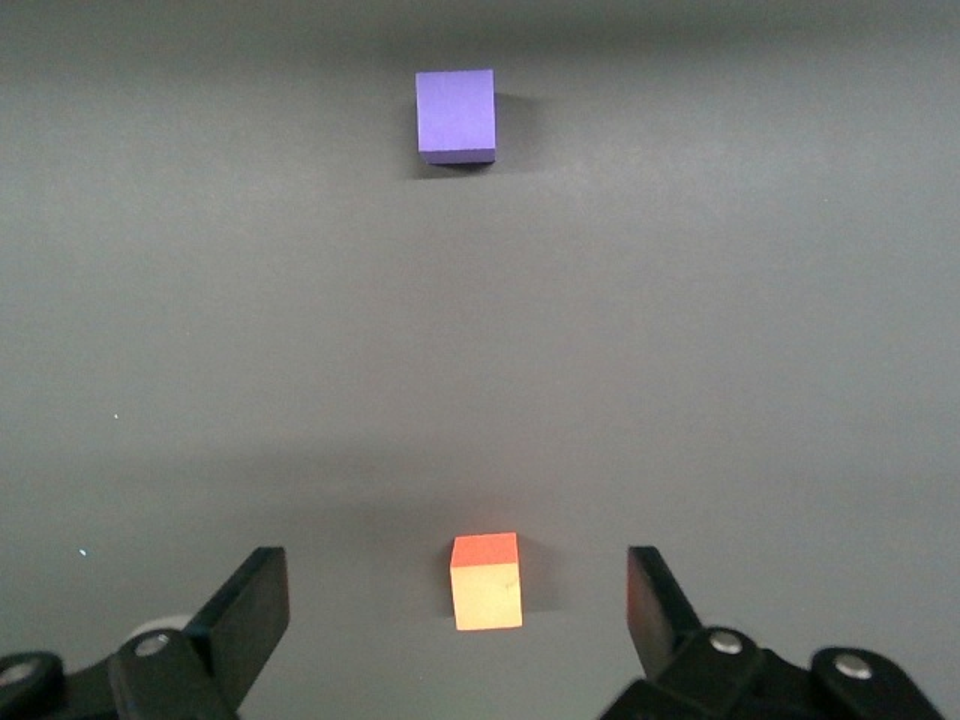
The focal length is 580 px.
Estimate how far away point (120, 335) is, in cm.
55.4
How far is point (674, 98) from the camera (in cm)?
50.9
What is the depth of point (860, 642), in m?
0.59
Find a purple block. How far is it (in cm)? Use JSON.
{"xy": [455, 101], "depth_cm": 46.3}
